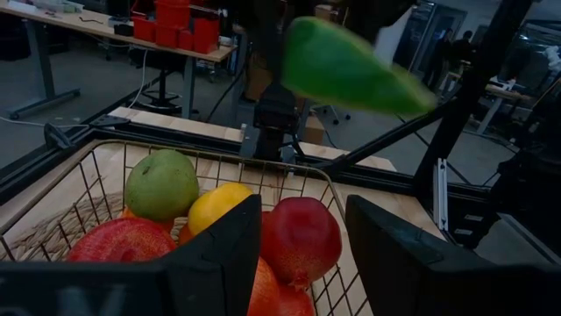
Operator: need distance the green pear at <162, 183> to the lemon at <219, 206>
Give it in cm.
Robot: 6.3
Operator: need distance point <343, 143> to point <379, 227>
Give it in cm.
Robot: 312.7
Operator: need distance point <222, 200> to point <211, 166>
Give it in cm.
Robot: 31.9
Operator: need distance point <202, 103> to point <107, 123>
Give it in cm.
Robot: 253.7
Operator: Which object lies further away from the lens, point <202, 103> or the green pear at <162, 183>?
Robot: point <202, 103>
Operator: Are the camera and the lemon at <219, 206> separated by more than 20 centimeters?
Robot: Yep.
